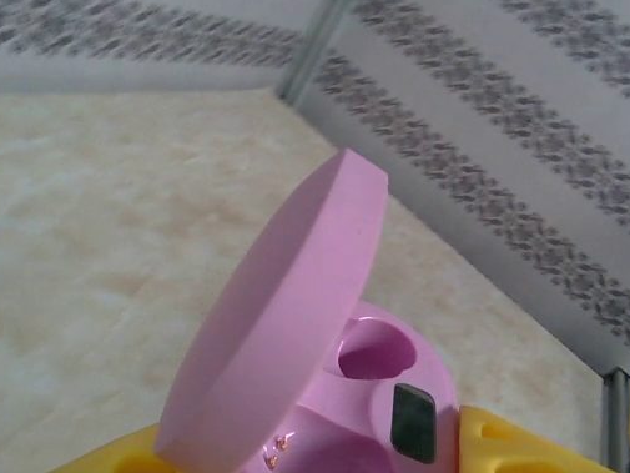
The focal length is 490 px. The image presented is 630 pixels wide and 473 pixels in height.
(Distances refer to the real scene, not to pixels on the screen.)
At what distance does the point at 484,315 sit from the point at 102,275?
484 millimetres

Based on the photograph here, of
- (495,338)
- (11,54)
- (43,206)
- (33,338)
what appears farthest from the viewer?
(495,338)

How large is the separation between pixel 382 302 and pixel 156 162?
0.955 feet

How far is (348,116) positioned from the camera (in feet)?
2.888

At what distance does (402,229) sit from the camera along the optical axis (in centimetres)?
72.3

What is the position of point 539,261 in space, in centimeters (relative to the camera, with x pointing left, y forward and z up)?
(-36.0, 77.0, -4.0)

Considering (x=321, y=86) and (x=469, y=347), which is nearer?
(x=469, y=347)

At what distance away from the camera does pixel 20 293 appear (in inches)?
13.45

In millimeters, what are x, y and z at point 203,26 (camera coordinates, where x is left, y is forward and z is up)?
(146, 663, 276)

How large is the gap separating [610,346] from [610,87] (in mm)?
390

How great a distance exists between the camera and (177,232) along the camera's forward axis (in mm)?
470

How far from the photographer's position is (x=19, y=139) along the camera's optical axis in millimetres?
457

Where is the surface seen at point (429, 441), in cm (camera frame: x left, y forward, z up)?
(-1.9, 7.9, -3.4)

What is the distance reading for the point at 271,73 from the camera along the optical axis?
2.801 feet

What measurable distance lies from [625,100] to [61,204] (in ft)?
2.309

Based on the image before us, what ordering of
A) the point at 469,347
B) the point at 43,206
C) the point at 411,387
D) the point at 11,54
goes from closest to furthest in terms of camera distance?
the point at 411,387 < the point at 43,206 < the point at 11,54 < the point at 469,347

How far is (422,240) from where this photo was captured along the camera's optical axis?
729mm

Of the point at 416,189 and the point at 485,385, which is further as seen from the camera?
the point at 416,189

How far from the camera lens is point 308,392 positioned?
0.267 feet

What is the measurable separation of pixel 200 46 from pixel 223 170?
203 mm

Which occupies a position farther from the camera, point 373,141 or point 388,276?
point 373,141

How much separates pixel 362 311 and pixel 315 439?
0.103 ft

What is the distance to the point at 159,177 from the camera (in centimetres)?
52.0
